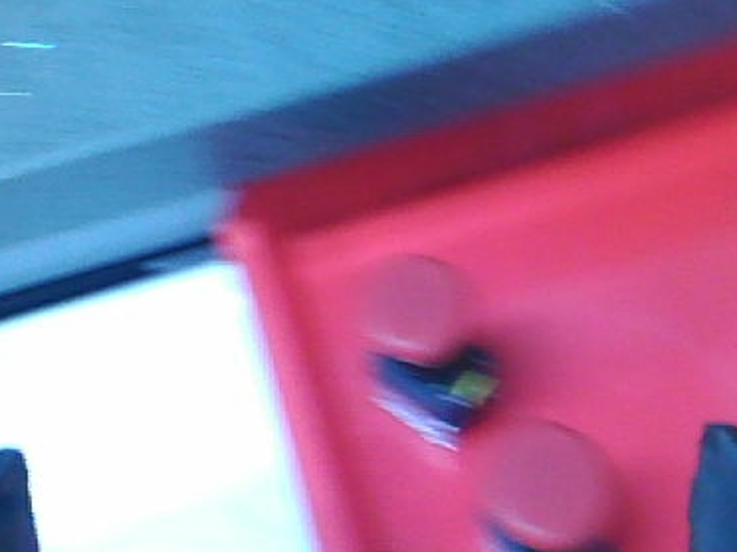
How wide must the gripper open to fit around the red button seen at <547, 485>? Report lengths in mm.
around 39 mm
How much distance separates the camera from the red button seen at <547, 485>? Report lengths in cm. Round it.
around 28 cm
